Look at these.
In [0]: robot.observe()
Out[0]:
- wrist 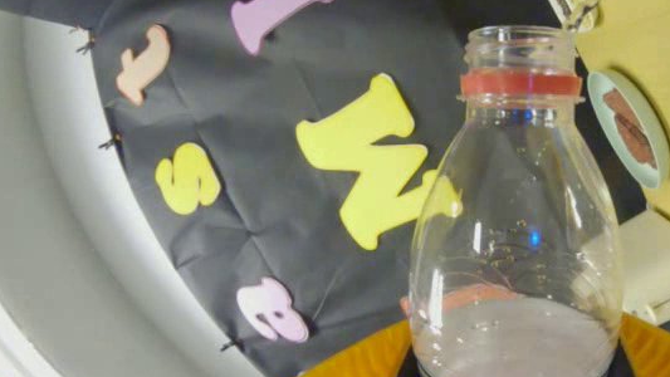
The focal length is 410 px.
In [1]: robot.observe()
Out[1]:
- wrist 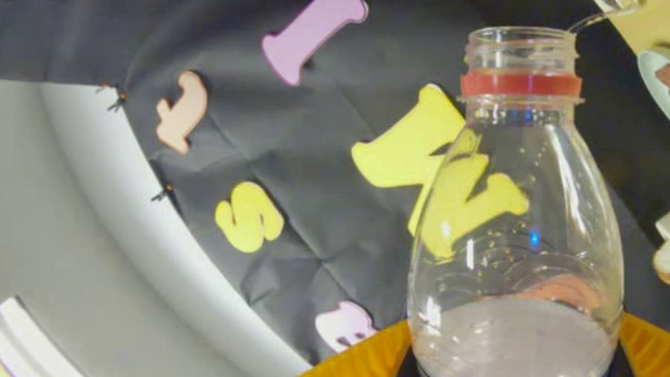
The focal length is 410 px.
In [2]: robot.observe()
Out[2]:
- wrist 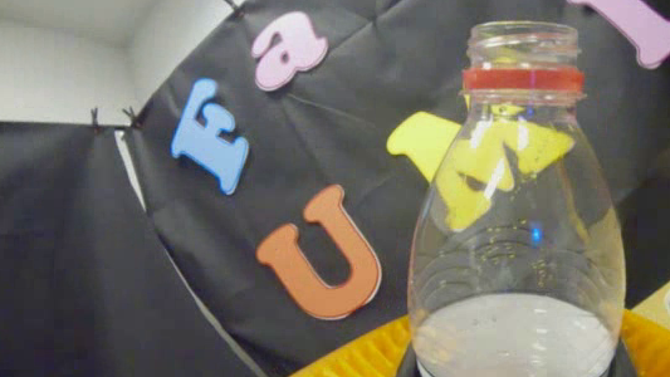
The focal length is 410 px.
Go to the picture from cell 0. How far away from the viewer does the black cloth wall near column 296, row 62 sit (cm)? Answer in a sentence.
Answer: The depth at the black cloth wall near column 296, row 62 is 91 centimetres.
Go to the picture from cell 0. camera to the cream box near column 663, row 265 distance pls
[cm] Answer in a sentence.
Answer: In camera coordinates, the cream box near column 663, row 265 has a depth of 40 centimetres.
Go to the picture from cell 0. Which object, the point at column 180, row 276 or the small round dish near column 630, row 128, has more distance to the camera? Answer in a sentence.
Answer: When the point at column 180, row 276 and the small round dish near column 630, row 128 are compared by camera distance, the farther is the point at column 180, row 276.
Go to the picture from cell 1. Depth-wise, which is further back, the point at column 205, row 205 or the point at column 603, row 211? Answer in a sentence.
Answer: Comparing the point at column 205, row 205 with the point at column 603, row 211, the object at greater depth is the point at column 205, row 205.
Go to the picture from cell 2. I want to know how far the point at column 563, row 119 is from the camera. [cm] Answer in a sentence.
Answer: The point at column 563, row 119 is at a depth of 8 centimetres.
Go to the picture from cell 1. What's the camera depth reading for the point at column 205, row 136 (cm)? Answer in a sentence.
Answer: Seen from the camera, the point at column 205, row 136 lies at a depth of 122 centimetres.
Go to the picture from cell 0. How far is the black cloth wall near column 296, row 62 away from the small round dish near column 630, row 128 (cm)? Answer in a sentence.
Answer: Between the black cloth wall near column 296, row 62 and the small round dish near column 630, row 128, the distance is 72 centimetres.
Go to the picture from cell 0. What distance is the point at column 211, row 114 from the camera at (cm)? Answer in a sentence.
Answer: The point at column 211, row 114 sits 109 centimetres from the camera.
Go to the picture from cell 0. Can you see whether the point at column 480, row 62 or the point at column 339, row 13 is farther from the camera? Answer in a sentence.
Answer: Ranking the point at column 480, row 62 and the point at column 339, row 13 by depth, the farther comes out as the point at column 339, row 13.
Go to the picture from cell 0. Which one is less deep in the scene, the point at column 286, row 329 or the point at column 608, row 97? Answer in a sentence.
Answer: Comparing the point at column 286, row 329 and the point at column 608, row 97, the smaller distance from the camera belongs to the point at column 608, row 97.
